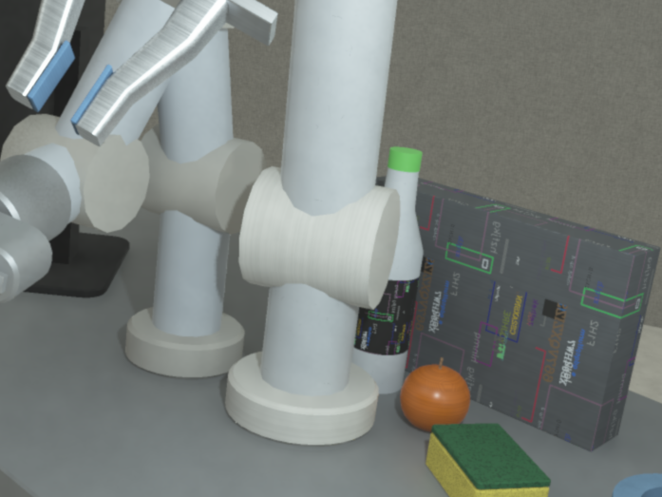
From where the picture was taken, the box at <530, 311> is about 35.3 inches away.
The z-distance from the camera to the point at <390, 278> is 35.7 inches.
The distance between the camera and the sponge at <487, 474> comes out to 28.9 inches.
The point at <510, 479> and the point at <456, 282> differ in depth, and the closer of them is the point at <510, 479>.
